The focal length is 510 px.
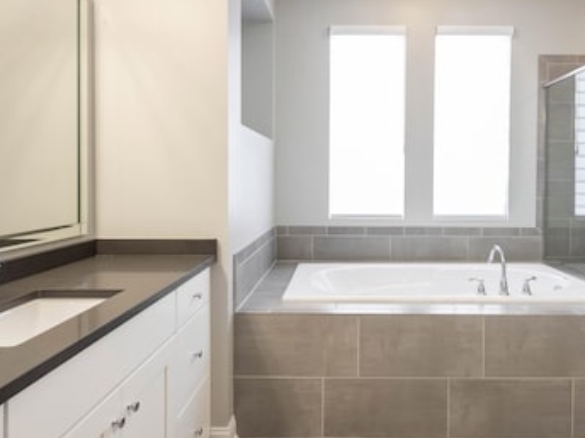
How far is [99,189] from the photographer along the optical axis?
2.35 metres

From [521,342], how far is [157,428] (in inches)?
62.2

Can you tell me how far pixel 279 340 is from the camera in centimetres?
239

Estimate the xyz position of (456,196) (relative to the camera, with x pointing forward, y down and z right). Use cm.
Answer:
(357, -17, 119)

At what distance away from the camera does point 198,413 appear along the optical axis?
2.09 meters

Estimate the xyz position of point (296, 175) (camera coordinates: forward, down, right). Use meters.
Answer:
(3.67, -0.32, 0.04)

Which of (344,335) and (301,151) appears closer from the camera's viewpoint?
(344,335)

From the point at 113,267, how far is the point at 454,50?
269 centimetres

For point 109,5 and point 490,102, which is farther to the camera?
point 490,102

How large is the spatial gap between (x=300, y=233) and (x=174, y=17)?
186 centimetres

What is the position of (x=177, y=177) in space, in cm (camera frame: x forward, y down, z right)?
(229, -19, -49)

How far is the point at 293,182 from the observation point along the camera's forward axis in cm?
368

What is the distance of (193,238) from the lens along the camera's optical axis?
230 cm

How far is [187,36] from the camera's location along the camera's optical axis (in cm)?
223

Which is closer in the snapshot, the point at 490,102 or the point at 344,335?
the point at 344,335

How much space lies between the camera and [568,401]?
7.43 feet

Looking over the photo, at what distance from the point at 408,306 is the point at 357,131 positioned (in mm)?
1556

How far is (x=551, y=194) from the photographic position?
11.3ft

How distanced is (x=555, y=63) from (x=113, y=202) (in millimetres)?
3041

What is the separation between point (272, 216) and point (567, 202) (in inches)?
80.7

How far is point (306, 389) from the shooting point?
239cm
